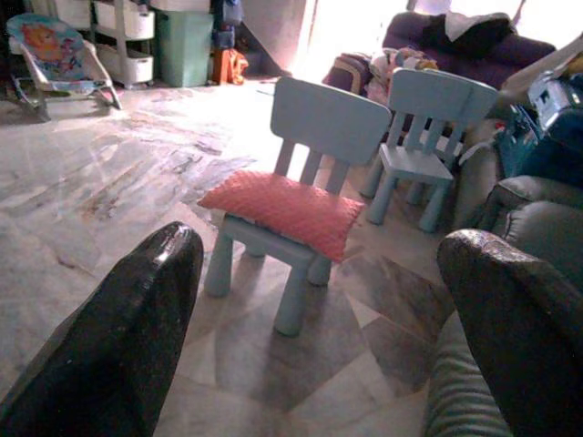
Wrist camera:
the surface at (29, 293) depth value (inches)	43.3
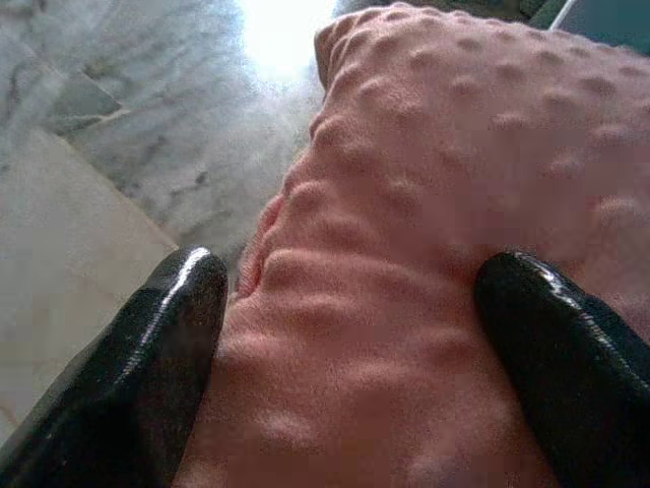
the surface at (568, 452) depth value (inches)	2.7
